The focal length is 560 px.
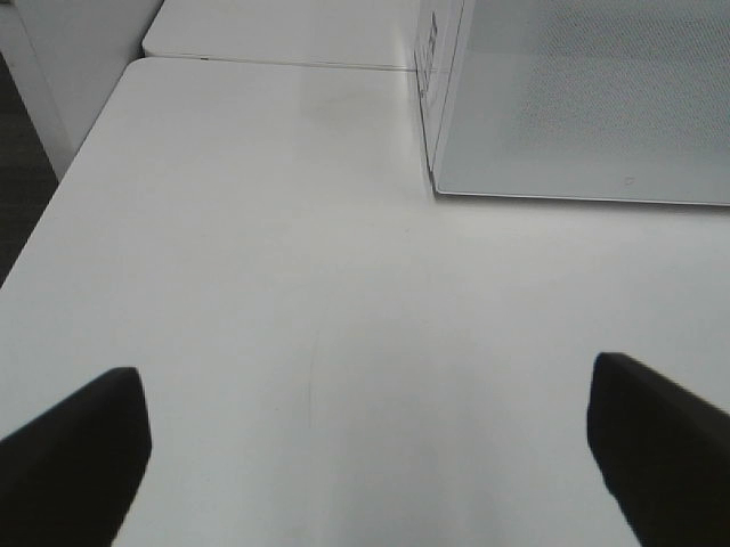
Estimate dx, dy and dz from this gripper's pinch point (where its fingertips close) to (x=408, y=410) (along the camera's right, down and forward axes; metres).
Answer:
(0.031, 0.077, 0.255)

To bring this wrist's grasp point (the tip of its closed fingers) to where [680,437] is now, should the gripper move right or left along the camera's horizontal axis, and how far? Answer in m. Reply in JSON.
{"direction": "right", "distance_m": 0.050}

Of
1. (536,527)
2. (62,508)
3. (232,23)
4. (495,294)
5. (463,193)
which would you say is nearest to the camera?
(62,508)

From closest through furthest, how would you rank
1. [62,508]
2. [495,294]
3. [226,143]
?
[62,508]
[495,294]
[226,143]

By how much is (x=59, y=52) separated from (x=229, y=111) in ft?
0.528

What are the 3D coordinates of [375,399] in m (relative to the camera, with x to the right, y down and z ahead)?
(0.009, 0.102, 0.381)

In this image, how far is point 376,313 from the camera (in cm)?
43.0

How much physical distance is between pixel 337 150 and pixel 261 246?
0.146 metres

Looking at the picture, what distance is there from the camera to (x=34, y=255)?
1.480 ft

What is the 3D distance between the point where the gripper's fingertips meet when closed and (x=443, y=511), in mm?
251

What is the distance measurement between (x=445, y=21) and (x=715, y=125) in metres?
0.235

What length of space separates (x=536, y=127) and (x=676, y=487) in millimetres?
399

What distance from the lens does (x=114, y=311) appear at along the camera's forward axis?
41.8 cm

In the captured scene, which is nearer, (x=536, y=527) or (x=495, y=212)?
(x=536, y=527)

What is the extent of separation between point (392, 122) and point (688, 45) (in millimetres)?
279

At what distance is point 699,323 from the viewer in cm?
43.9

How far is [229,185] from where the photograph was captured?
0.520 m

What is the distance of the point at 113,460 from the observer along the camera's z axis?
105mm

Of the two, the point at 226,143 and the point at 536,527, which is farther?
the point at 226,143

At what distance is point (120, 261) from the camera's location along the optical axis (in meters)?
0.451

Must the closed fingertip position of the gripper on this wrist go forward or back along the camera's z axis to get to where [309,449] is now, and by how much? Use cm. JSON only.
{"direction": "forward", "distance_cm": 23.4}

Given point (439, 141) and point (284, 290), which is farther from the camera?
point (439, 141)

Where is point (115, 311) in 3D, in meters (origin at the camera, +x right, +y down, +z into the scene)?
(-0.182, 0.047, 0.418)

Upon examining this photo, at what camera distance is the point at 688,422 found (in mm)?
89

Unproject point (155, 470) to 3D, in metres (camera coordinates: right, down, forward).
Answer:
(-0.125, 0.134, 0.342)

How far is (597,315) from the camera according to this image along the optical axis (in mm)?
439

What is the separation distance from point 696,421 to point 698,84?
42.6 centimetres
